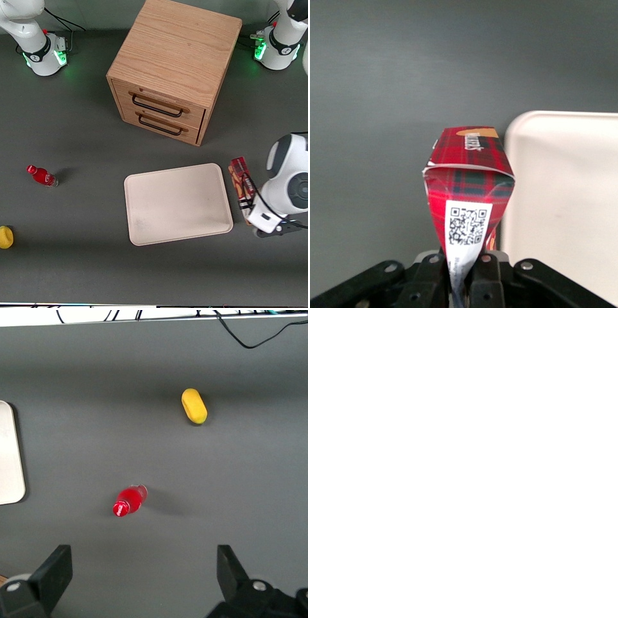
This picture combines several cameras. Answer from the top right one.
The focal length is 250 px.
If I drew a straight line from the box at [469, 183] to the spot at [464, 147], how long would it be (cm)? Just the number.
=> 2.7
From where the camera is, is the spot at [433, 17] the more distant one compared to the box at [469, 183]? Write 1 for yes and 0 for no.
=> 1
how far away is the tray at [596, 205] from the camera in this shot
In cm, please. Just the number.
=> 29.1
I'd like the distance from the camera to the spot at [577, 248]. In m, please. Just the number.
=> 0.305
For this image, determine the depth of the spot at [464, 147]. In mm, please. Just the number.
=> 126
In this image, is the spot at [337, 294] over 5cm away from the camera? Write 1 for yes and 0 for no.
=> 1
